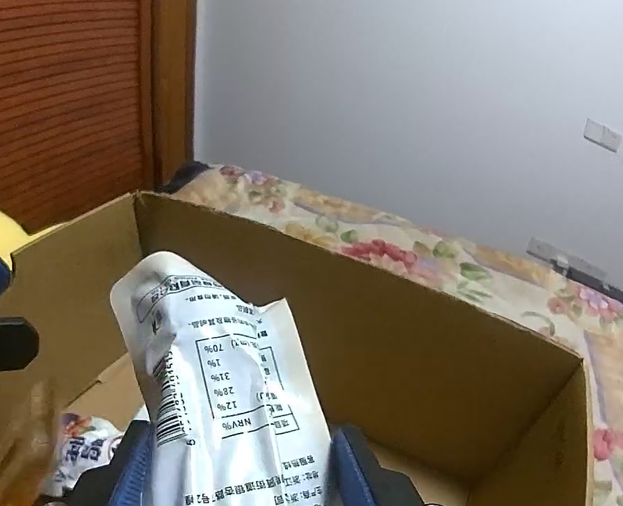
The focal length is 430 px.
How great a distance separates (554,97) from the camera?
1512 mm

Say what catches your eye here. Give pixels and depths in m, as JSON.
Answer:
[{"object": "white snack bag", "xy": [250, 457], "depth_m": 0.105}]

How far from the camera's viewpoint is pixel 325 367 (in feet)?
0.874

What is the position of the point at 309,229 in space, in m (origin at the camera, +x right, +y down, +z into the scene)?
(-0.006, -0.065, 1.162)

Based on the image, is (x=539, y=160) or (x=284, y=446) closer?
(x=284, y=446)

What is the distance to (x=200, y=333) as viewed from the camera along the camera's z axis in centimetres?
11.8

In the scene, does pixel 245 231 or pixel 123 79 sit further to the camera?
pixel 123 79

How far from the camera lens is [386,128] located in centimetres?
187.0

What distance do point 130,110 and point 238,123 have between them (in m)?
1.092

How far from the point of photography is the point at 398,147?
1.886 meters

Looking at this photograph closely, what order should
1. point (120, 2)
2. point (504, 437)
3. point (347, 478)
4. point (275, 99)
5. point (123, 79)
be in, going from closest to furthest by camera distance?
point (347, 478), point (504, 437), point (120, 2), point (123, 79), point (275, 99)

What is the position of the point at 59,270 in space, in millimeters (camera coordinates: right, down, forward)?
(-156, 7, 234)

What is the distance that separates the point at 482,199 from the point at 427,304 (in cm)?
179.3

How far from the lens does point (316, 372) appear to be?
0.893 feet

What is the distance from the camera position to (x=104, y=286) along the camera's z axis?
27.3 cm

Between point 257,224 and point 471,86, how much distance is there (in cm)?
171.7

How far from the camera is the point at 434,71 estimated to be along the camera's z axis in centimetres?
167.3

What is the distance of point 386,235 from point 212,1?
1.542 meters
